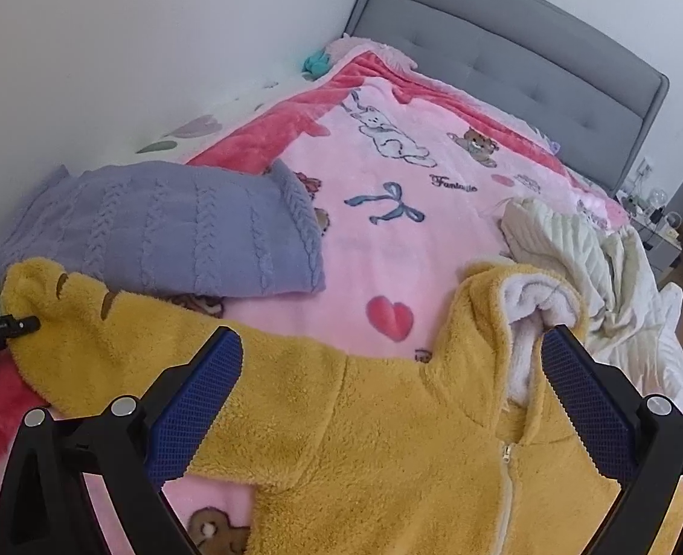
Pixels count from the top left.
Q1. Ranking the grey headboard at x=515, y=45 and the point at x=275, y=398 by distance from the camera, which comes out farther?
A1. the grey headboard at x=515, y=45

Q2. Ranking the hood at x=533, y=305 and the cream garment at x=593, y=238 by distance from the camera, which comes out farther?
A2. the cream garment

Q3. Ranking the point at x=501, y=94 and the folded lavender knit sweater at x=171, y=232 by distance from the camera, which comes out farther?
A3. the point at x=501, y=94

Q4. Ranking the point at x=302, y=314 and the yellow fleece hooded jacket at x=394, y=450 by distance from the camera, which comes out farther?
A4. the point at x=302, y=314

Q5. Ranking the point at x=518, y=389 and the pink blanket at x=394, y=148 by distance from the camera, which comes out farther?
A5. the pink blanket at x=394, y=148

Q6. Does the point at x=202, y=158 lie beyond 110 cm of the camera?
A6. no

